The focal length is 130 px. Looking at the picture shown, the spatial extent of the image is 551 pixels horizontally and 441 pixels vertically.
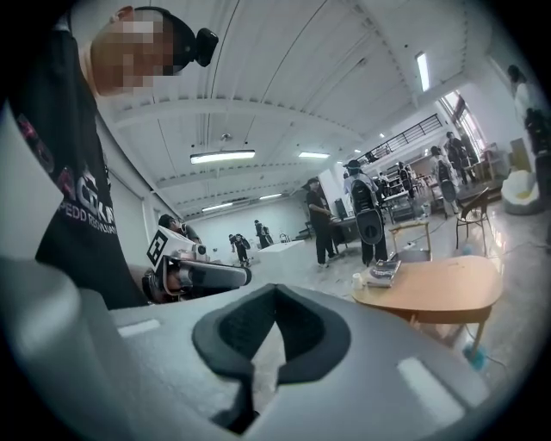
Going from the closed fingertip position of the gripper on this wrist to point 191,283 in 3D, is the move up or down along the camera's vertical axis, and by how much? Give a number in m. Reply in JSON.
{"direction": "down", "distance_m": 0.041}

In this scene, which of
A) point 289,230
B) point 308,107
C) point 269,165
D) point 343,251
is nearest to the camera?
point 308,107

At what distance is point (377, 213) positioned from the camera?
4.681ft

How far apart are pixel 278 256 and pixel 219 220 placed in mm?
2948

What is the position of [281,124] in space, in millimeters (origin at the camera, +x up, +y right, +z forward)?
(1869, 88, 2187)

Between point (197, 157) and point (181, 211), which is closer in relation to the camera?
point (197, 157)

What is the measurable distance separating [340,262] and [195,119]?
3500 millimetres

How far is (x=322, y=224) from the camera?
2635mm

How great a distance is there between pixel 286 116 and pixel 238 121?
80.2 cm

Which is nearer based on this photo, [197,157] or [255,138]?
[197,157]

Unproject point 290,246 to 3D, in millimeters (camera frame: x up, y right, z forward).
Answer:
(-591, 315, 2873)

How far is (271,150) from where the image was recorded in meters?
2.984

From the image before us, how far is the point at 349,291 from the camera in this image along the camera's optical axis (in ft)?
4.635

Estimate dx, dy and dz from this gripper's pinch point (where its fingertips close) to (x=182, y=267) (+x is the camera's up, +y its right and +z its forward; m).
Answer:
(-0.019, -0.137, 0.060)

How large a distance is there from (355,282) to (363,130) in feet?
14.307

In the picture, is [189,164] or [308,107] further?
[189,164]

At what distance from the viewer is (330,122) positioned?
7.850ft

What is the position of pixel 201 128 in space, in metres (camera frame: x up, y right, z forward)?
(1.463, -1.188, 1.646)

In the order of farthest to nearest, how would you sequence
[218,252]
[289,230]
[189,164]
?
[289,230], [218,252], [189,164]

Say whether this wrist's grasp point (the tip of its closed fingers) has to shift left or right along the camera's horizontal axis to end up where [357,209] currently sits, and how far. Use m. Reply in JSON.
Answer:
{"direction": "right", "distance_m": 1.143}

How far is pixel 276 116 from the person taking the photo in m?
1.783

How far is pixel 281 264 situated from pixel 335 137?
144.50 inches

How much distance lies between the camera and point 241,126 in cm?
192.0

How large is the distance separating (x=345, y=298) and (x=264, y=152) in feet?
10.895

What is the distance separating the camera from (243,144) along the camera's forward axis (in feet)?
7.954

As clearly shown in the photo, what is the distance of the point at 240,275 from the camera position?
17.0 cm

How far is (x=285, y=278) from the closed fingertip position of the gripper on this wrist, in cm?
279.2
